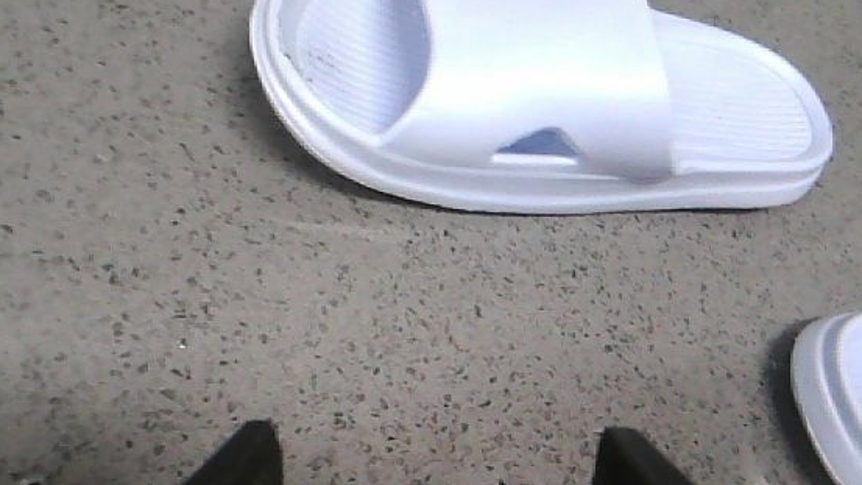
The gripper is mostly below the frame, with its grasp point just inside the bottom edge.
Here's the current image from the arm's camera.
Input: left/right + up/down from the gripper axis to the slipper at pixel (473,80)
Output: Right by 1 cm, then up by 4 cm.
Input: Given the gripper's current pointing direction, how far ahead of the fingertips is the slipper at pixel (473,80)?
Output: Roughly 13 cm.
